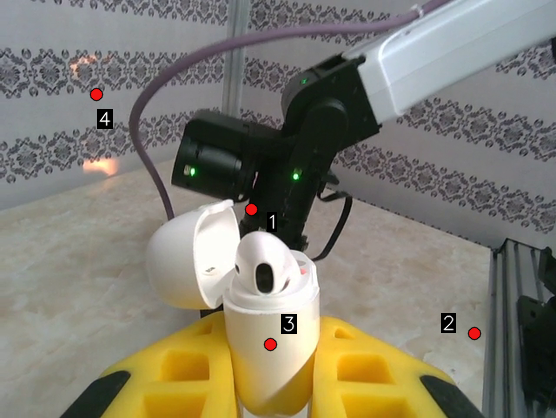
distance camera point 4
62.8 cm
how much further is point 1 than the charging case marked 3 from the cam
23.9 cm
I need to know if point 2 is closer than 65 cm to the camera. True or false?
True
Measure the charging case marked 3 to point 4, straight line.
69.3 cm
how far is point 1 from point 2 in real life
36.2 cm
